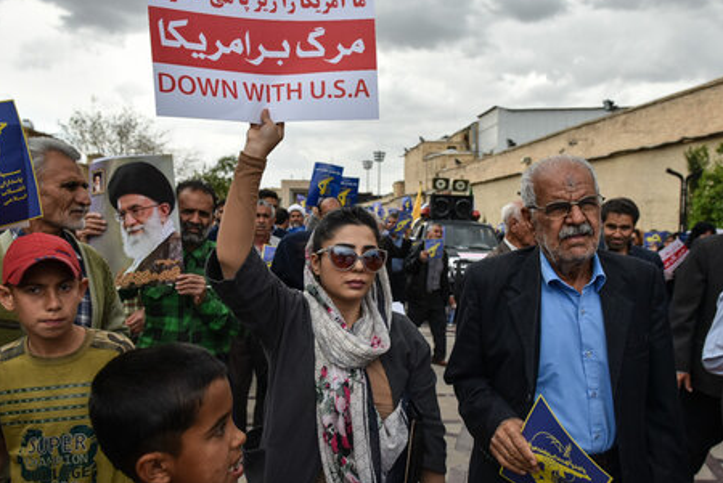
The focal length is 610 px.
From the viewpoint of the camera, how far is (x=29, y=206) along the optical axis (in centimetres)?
228

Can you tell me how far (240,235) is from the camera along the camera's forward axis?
1.89m

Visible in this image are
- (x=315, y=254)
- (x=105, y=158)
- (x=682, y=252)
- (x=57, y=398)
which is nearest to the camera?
(x=57, y=398)

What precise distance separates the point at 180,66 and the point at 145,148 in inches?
1141

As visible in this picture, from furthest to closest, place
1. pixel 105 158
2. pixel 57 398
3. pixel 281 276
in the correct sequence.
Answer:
pixel 281 276 → pixel 105 158 → pixel 57 398

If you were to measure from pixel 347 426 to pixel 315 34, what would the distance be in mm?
1401

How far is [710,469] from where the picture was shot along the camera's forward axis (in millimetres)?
4738

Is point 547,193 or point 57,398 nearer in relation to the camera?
point 57,398

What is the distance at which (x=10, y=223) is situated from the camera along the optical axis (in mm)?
2202

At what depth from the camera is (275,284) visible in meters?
2.03

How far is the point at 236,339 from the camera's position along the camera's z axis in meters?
4.84

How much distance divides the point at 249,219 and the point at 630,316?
1.35 metres

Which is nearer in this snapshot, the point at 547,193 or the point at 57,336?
the point at 57,336

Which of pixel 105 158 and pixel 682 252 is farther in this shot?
pixel 682 252

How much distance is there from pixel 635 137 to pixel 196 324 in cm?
2069

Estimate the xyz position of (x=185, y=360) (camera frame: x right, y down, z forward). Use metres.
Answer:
(-0.44, 0.30, 1.53)

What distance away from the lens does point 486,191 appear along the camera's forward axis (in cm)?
3465

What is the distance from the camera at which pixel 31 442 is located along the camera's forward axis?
1.82 meters

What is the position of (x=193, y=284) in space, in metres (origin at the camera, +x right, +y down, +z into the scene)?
(-0.95, 0.25, 3.45)

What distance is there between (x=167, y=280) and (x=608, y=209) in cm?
351

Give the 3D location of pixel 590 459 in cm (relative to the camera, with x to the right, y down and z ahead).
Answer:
(71, 67, 185)

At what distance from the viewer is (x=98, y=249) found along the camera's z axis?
10.4 feet

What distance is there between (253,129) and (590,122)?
24.6m
